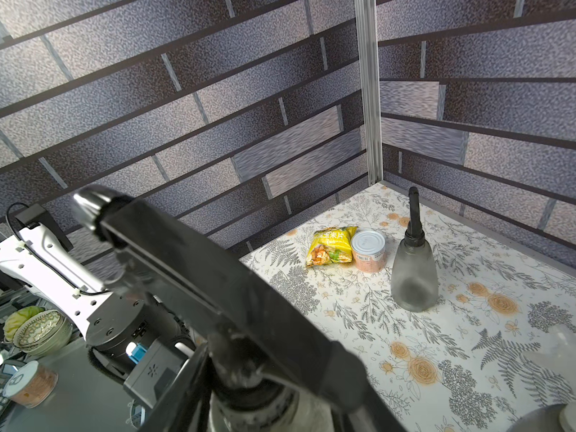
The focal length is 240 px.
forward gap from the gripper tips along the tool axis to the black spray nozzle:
29.4 cm
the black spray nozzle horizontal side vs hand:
right
